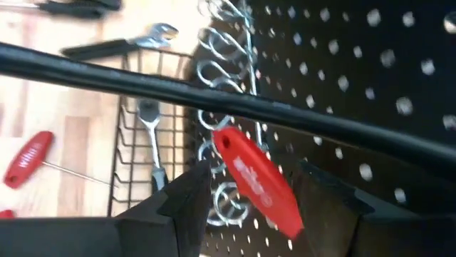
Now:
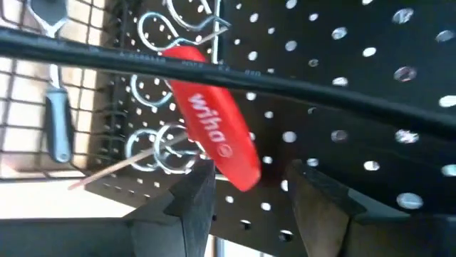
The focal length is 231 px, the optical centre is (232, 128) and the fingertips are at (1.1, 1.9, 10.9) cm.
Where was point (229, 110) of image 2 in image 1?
[263, 167]
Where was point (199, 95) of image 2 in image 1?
[239, 157]
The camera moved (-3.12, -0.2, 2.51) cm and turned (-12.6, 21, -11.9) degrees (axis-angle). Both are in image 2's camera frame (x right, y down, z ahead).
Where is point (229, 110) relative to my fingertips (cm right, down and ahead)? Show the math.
In image 1: (263, 167)
Lens distortion: small
With the camera's turn undone = (263, 167) rotated by (12.6, -21, 11.9) degrees = (174, 113)
Parallax in x = 174 - 229 = -55 px
Pixels from centre = 174 - 232 = -58 px
Depth = (focal length * move right - pixels from centre * move ahead) / parallax = (231 * (-3.12) - (-58) * 2.51) / (-55) = (-720.72 - (-145.58)) / (-55) = -575.14 / (-55) = 10.5 cm
Right of the camera = (x - centre x) * depth / focal length = (229 - 232) * 10.5 / 231 = -0.1 cm
Down from the camera = (y - centre y) * depth / focal length = (110 - 128) * 10.5 / 231 = -0.8 cm
From the fingertips = (right, down, depth) - fingertips = (-0.1, -0.8, 10.5) - (1.1, 1.9, 10.9) = (-1.2, -2.7, -0.4) cm
If I closed now, would that point be between the fingertips? no
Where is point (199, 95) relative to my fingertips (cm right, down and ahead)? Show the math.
In image 1: (239, 157)
Lens distortion: small
With the camera's turn undone = (239, 157) rotated by (12.6, -21, 11.9) degrees = (151, 98)
Parallax in x = 151 - 199 = -48 px
Pixels from centre = 151 - 232 = -81 px
Depth = (focal length * move right - pixels from centre * move ahead) / parallax = (231 * (-3.12) - (-81) * 2.51) / (-48) = (-720.72 - (-203.31)) / (-48) = -517.41 / (-48) = 10.8 cm
Right of the camera = (x - centre x) * depth / focal length = (199 - 232) * 10.8 / 231 = -1.5 cm
Down from the camera = (y - centre y) * depth / focal length = (95 - 128) * 10.8 / 231 = -1.5 cm
From the fingertips = (right, down, depth) - fingertips = (-1.5, -1.5, 10.8) - (1.1, 1.9, 10.9) = (-2.6, -3.4, -0.1) cm
If I closed now, would that point be between the fingertips? no
